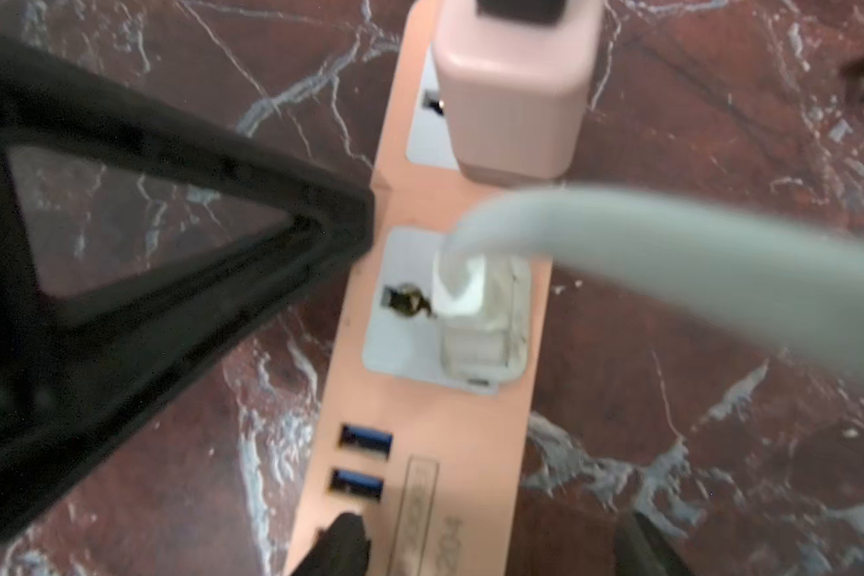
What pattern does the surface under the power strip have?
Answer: It has a reddish-brown marbled pattern with pale veins.
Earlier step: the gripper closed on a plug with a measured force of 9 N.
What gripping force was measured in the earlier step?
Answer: 9 N.
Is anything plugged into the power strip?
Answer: Yes.
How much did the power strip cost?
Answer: Can't tell from the photo.
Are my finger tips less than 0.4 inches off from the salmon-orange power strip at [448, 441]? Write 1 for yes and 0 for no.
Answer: 0
